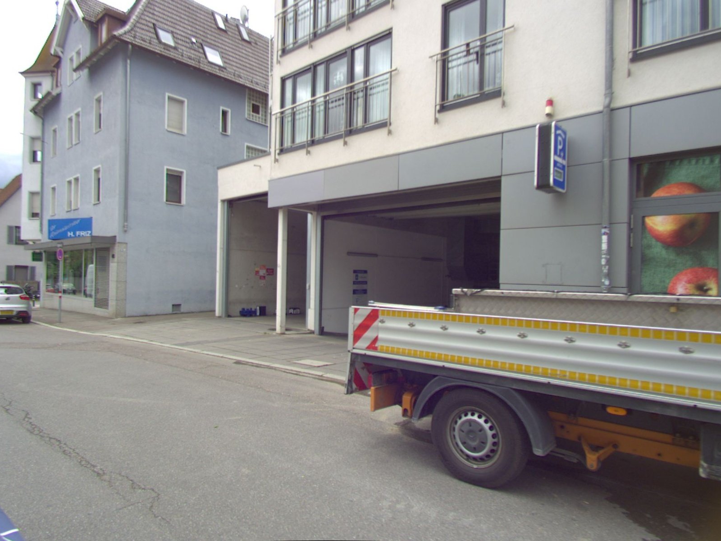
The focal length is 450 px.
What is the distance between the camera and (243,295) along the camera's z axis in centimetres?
1814

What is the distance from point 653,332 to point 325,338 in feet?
34.9

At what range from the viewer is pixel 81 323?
634 inches

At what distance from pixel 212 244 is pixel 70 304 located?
7494 millimetres

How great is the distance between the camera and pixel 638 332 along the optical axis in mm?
2800

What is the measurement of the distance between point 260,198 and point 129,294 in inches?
268

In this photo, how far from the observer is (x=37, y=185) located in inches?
962

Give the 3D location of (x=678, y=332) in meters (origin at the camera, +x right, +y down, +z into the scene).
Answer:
(1.80, 0.34, 2.69)

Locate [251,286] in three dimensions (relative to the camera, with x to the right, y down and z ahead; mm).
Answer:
(-4575, 663, 18464)

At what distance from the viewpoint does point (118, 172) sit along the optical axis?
17.3 m

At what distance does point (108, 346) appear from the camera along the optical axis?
10645 mm

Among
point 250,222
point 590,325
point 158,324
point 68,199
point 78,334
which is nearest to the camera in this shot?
point 590,325

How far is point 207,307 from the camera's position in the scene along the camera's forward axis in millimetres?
20272

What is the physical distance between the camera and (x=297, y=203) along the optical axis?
472 inches

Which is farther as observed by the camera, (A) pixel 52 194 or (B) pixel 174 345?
(A) pixel 52 194

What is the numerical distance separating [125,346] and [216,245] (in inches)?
415

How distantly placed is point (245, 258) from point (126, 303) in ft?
16.6

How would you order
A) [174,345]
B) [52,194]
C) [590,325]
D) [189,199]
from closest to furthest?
[590,325]
[174,345]
[189,199]
[52,194]

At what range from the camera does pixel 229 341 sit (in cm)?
1146

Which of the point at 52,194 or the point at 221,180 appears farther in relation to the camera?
the point at 52,194

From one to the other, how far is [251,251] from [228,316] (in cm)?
281

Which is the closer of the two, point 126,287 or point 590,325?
point 590,325

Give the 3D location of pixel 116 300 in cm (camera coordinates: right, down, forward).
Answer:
(-970, 116, 1721)
